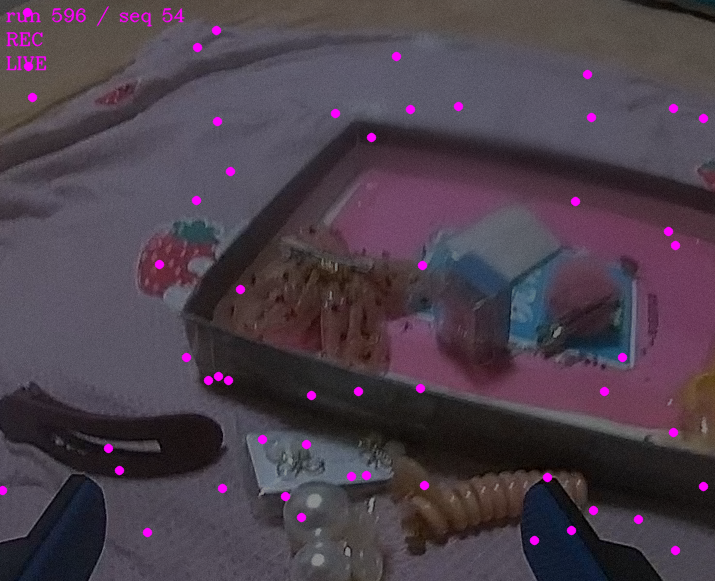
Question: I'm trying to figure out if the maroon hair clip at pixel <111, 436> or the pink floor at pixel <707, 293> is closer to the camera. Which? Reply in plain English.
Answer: In the depth comparison of the maroon hair clip at pixel <111, 436> and the pink floor at pixel <707, 293>, the closer one is the maroon hair clip.

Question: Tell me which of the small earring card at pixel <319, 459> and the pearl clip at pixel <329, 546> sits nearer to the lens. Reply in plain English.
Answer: Of the pearl clip at pixel <329, 546> and the small earring card at pixel <319, 459>, the one nearer the lens is the pearl clip.

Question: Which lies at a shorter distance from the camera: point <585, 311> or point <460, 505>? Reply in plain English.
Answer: Between point <460, 505> and point <585, 311>, the nearer to the camera turns out to be point <460, 505>.

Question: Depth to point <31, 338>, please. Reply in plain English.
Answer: In camera coordinates, point <31, 338> has a depth of 29.8 centimetres.

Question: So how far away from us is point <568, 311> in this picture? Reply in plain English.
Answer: Seen from the camera, point <568, 311> lies at a depth of 27.8 centimetres.

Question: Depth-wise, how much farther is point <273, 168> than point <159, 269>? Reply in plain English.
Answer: Along the optical axis, point <273, 168> is offset behind point <159, 269> by 8.4 centimetres.

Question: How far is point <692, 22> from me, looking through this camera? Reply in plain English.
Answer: The camera's distance to point <692, 22> comes out to 90.6 centimetres.

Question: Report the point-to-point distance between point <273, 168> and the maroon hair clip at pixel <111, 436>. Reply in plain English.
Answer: From point <273, 168> to the maroon hair clip at pixel <111, 436> it is 25.3 centimetres.

